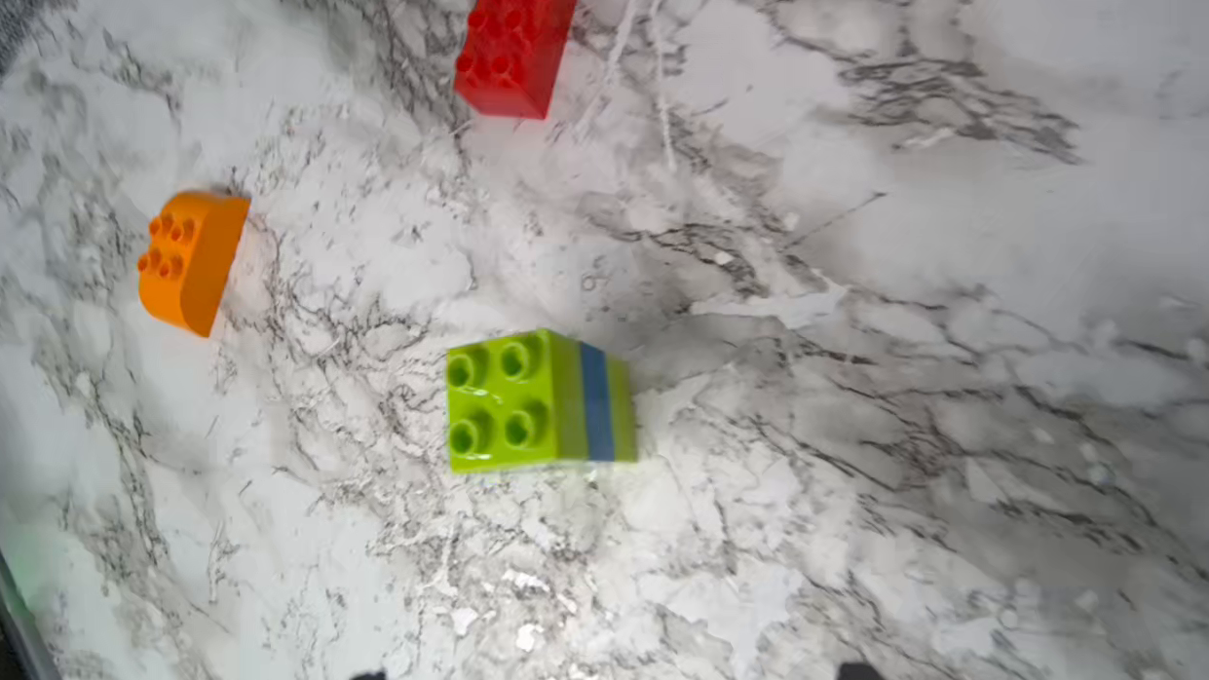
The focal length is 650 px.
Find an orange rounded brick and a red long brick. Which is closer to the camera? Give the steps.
Orange rounded brick: at (192, 259), depth: about 29.4 cm
Red long brick: at (520, 18), depth: about 23.7 cm
Compare the depths: 23.7 < 29.4
Closer: red long brick
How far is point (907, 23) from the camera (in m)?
0.206
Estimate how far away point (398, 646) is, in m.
0.237
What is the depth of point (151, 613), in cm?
28.9
